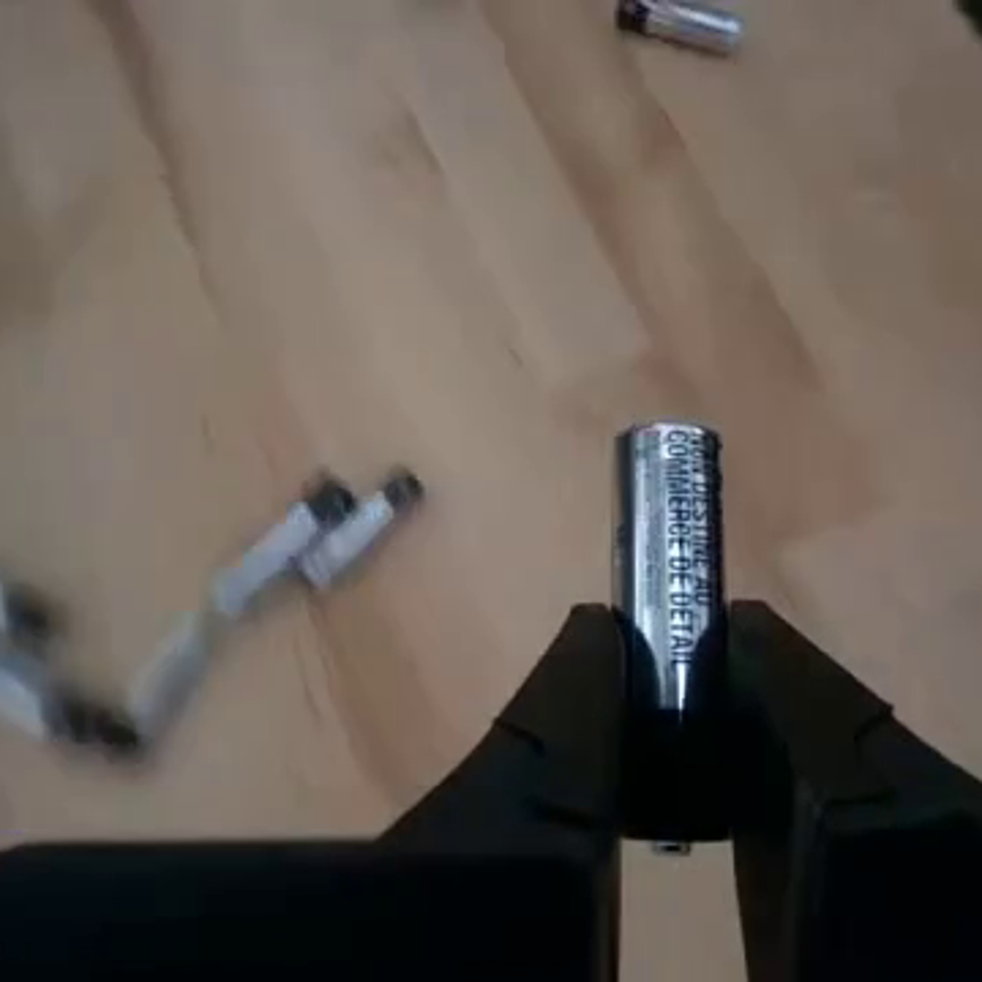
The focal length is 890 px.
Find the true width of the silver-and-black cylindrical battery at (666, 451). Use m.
0.012 metres.
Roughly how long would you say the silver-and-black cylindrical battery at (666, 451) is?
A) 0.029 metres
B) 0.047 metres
B)
